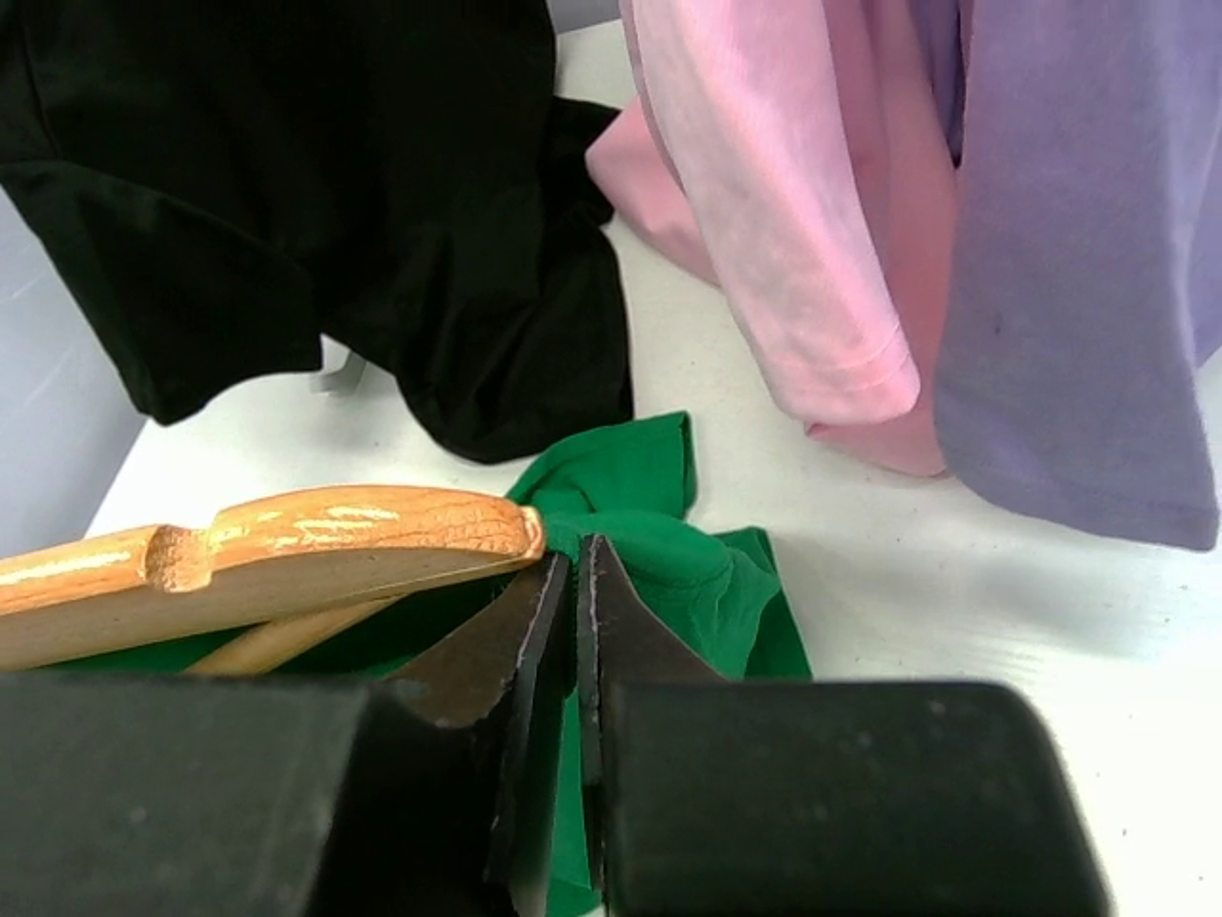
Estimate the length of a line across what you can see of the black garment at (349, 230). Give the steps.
True span ≈ 33.2 cm
Edges: (33, 230), (598, 230)
Span in pixels = 598 − 33 = 565 px
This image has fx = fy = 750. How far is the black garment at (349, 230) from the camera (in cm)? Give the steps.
Distance from the camera = focal length × true span / span in pixels = 750 × 33.2 / 565 = 44.1 cm
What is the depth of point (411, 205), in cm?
55.0
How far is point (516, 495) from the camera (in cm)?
46.1
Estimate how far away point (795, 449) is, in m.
0.414
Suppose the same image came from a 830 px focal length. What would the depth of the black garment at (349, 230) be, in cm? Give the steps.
Distance from the camera = focal length × true span / span in pixels = 830 × 33.2 / 565 = 48.8 cm
